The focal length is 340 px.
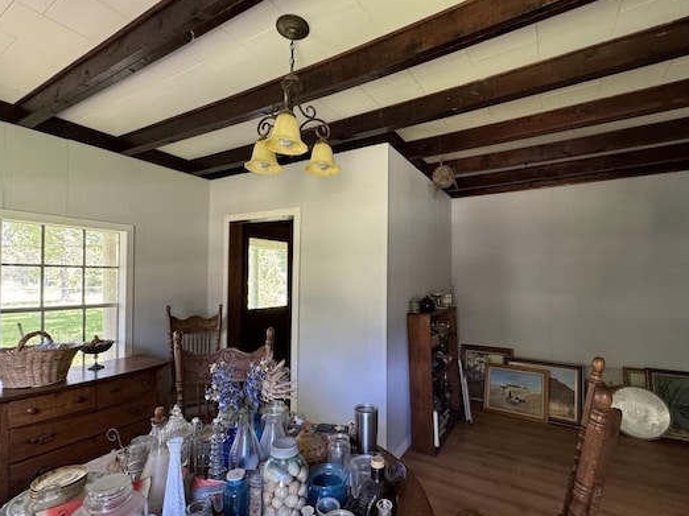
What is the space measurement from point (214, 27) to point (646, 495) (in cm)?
397

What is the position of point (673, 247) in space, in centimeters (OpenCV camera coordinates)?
(336, -10, 338)

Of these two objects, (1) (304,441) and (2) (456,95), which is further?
(2) (456,95)

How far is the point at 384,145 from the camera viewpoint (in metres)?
2.78

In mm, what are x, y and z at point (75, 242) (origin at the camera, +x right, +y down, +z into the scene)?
(-2241, -119, 2914)

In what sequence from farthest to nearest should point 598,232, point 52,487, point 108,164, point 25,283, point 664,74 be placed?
1. point 598,232
2. point 108,164
3. point 25,283
4. point 664,74
5. point 52,487

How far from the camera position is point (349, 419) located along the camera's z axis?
2779mm

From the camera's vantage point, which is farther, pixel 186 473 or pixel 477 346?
pixel 477 346

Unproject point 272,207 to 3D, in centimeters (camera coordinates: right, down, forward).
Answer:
(-70, -48, 341)

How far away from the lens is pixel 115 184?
3.11 metres

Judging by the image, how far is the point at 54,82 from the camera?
87.5 inches

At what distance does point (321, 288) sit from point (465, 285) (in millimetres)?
2255

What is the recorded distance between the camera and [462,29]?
157 cm

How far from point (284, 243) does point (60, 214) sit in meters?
2.72

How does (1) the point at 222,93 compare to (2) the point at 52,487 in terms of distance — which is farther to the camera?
(1) the point at 222,93

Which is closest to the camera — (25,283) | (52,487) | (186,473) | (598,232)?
(52,487)

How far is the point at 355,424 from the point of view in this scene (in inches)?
56.9

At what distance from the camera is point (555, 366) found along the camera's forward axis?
3722 mm

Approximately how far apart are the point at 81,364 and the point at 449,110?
3491mm

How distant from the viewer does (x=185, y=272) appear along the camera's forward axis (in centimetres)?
364

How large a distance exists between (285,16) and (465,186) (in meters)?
3.21

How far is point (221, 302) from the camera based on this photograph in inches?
148

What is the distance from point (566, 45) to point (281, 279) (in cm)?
411
